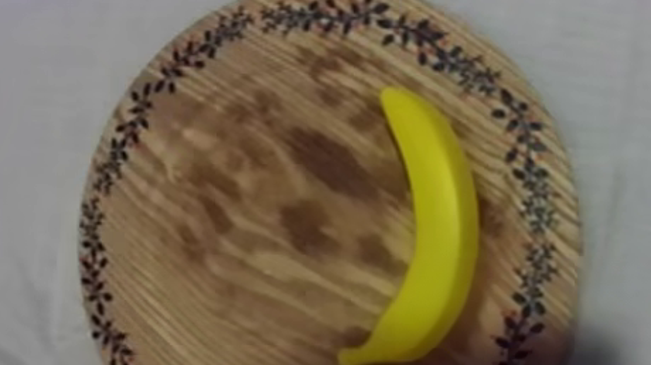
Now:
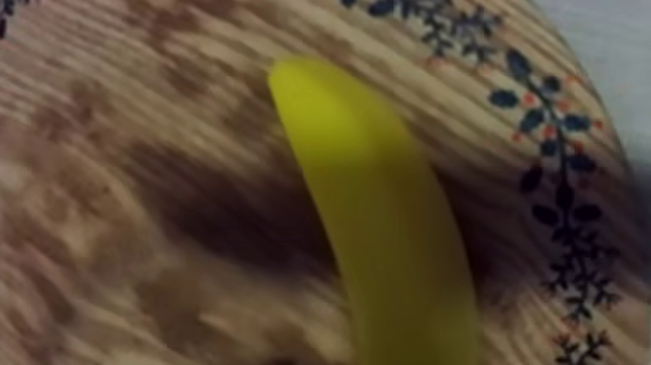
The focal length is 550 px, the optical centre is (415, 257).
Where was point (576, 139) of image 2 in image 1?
[536, 134]
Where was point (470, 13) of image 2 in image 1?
[483, 71]
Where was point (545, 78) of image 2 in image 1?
[519, 103]
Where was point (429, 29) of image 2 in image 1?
[462, 78]
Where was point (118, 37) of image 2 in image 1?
[291, 69]
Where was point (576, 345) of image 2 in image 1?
[537, 250]
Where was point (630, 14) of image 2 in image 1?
[572, 73]
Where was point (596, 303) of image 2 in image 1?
[547, 225]
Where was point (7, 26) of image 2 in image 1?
[216, 52]
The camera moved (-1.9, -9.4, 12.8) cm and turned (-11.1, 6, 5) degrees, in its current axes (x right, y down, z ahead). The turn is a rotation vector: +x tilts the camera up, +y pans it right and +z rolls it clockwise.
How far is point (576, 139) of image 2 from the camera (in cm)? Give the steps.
Match in image 1: (536, 134)
Lens distortion: too large to triangulate
Estimated depth ≈ 15.3 cm
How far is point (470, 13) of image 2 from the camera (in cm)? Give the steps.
Match in image 1: (483, 71)
Lens distortion: too large to triangulate
Estimated depth ≈ 14.8 cm
